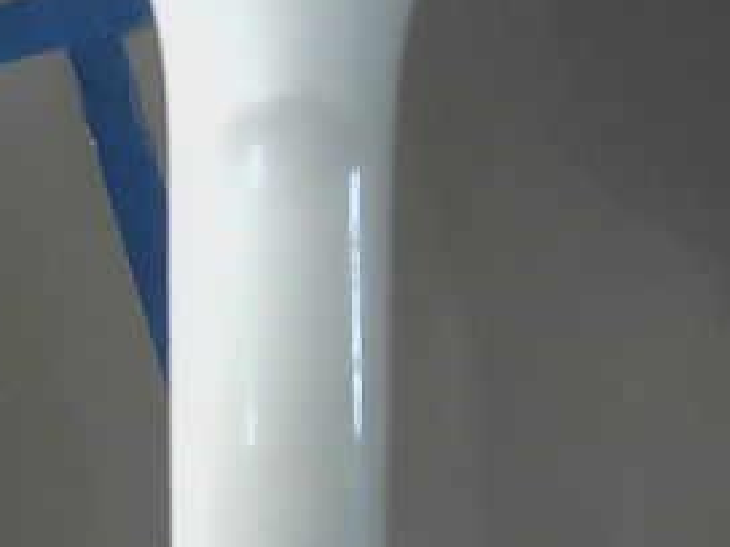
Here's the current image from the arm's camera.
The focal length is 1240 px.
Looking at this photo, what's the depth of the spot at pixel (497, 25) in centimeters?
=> about 21.4 cm
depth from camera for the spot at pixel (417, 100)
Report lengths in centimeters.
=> about 21.7 cm
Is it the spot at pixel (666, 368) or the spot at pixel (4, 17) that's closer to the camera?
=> the spot at pixel (4, 17)
